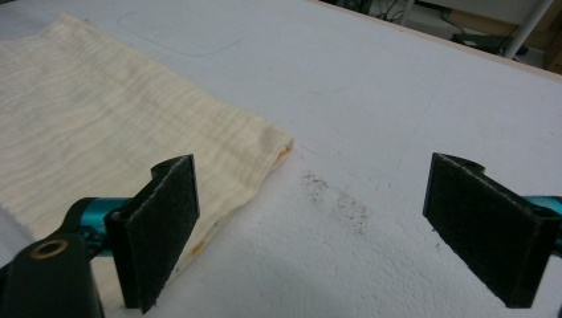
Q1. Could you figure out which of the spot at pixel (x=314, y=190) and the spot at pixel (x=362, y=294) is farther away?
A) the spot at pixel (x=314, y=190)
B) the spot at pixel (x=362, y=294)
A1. A

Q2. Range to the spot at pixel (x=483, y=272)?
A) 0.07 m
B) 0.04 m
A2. A

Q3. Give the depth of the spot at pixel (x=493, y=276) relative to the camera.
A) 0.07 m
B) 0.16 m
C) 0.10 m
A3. A

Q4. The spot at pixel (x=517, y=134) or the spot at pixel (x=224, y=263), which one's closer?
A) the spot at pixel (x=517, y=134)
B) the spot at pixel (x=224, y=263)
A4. B

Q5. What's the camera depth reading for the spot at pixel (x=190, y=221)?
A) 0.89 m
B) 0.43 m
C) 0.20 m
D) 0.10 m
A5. D

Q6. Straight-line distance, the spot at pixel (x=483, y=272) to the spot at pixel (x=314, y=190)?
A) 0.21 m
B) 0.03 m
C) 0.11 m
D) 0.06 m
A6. C

